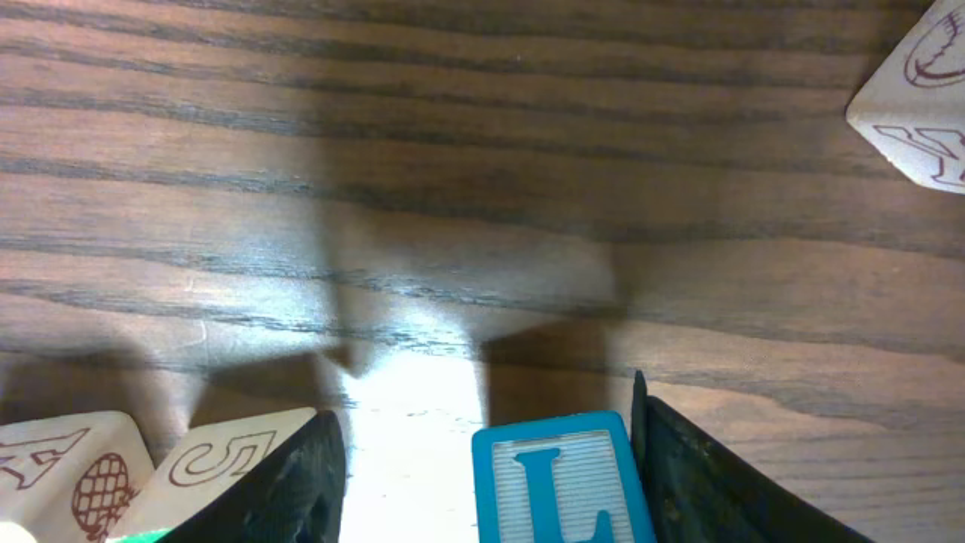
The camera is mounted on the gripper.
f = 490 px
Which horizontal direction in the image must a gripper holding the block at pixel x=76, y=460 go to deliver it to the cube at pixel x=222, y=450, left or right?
right

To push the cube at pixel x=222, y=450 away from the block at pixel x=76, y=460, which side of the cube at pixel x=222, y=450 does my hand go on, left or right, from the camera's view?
left

